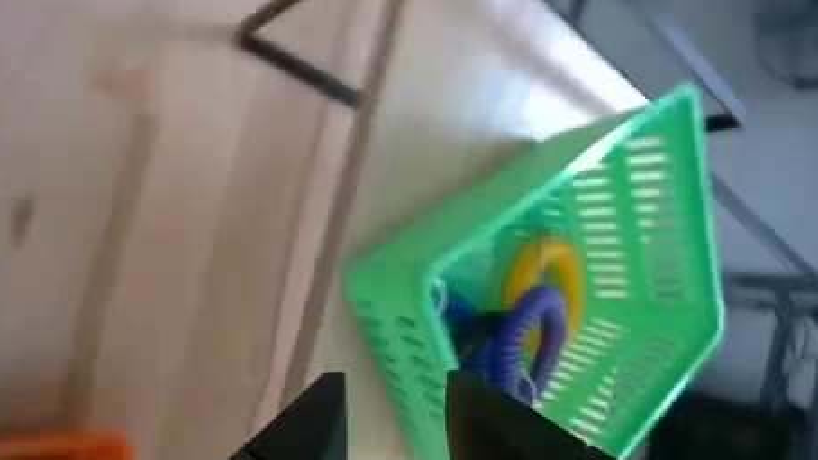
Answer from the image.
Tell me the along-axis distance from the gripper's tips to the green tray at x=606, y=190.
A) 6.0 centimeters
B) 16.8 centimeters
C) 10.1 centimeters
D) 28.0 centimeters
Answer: B
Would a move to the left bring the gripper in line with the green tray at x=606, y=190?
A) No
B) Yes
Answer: A
